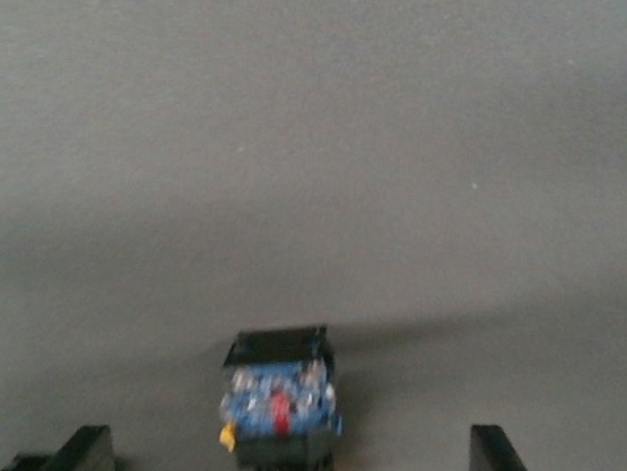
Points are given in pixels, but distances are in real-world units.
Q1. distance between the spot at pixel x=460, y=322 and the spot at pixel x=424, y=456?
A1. approx. 2.2 in

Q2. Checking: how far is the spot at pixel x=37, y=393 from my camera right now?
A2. approx. 9.1 in

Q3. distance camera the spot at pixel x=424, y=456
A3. approx. 9.1 in

